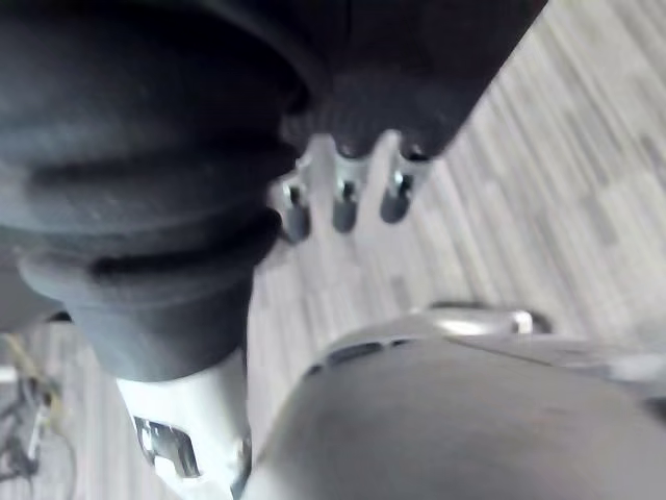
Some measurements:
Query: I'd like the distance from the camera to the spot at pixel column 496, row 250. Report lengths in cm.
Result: About 53.6 cm
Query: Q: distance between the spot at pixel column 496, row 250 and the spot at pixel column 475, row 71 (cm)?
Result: About 52.5 cm
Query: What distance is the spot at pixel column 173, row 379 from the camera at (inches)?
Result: About 2.6 in
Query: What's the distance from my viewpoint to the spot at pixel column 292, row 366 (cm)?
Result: About 67.3 cm
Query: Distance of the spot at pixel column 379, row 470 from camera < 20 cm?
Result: Yes
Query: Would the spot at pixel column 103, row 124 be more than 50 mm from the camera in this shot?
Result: No
